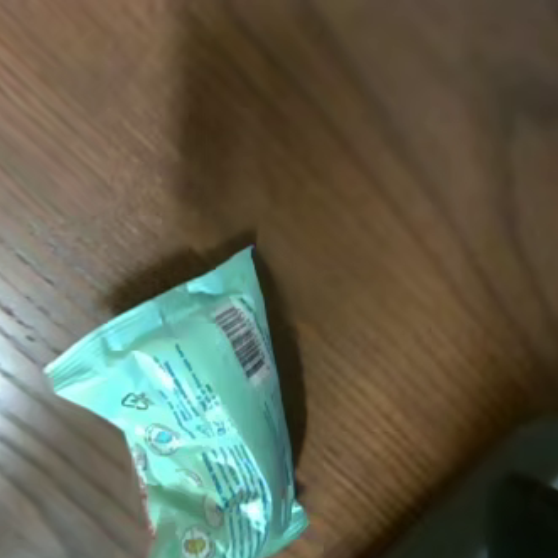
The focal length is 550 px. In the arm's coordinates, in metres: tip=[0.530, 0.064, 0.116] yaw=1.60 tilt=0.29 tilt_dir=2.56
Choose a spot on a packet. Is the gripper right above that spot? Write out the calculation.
Packet: pixel (169, 371)
Spot straight below the gripper: (171, 350)
Gap right in the picture: about -0.001 m
Gap up in the picture: about -0.007 m
Picture right, in the arm's axes = (cos(yaw), sin(yaw)) = (cos(1.60), sin(1.60)) = (-0.029, 1.000)
Picture up, in the arm's axes = (-sin(yaw), cos(yaw)) = (-1.000, -0.029)
Move = gap right * picture right + gap up * picture up = -0.001 * (-0.029, 1.000) + (-0.007) * (-1.000, -0.029) = (0.007, -0.001) m
New position = tip + move = (0.530, 0.064) + (0.007, -0.001) = (0.537, 0.063) m
Distance to move = sqrt(0.007^2 + (-0.001)^2) = 0.007 m
Lined up (within 0.02 m)? 0.007 < 0.02, so yes
